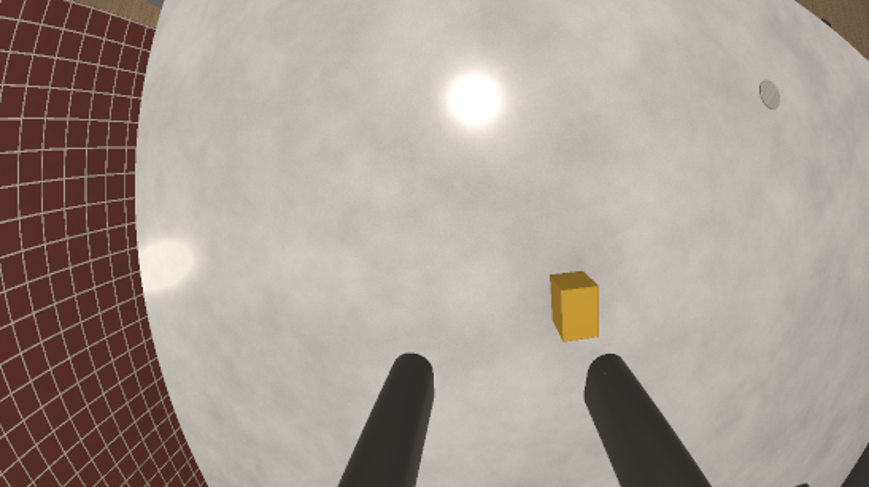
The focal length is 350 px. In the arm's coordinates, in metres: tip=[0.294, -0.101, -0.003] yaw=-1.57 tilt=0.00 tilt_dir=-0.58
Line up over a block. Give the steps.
Block: pixel (574, 305)
Spot straight below the gripper: (499, 298)
Error right in the image ≈ 0.034 m
Error up in the image ≈ 0.007 m (measured parallel to the ground, though from here the point appears below the landing spot)
Image right, in the arm's axes = (cos(yaw), sin(yaw)) = (cos(-1.57), sin(-1.57)) = (0.001, -1.000)
Image up, in the arm's axes = (-sin(yaw), cos(yaw)) = (1.000, 0.001)
Move = error right * image right + error up * image up = 0.034 * (0.001, -1.000) + 0.007 * (1.000, 0.001) = (0.007, -0.034) m
New position = tip + move = (0.294, -0.101) + (0.007, -0.034) = (0.301, -0.135) m
Length of the move = sqrt(0.007^2 + (-0.034)^2) = 0.035 m
Lined up already (within 0.02 m)? 0.035 >= 0.02, so no
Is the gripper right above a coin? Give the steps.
Coin: pixel (769, 94)
Spot straight below the gripper: (499, 298)
Error right in the image ≈ 0.180 m
Error up in the image ≈ 0.140 m
Image right, in the arm's axes = (cos(yaw), sin(yaw)) = (cos(-1.57), sin(-1.57)) = (0.001, -1.000)
Image up, in the arm's axes = (-sin(yaw), cos(yaw)) = (1.000, 0.001)
Move = error right * image right + error up * image up = 0.180 * (0.001, -1.000) + 0.140 * (1.000, 0.001) = (0.140, -0.180) m
New position = tip + move = (0.294, -0.101) + (0.140, -0.180) = (0.434, -0.281) m
Length of the move = sqrt(0.140^2 + (-0.180)^2) = 0.228 m
Lined up (within 0.02 m)? 0.228 >= 0.02, so no
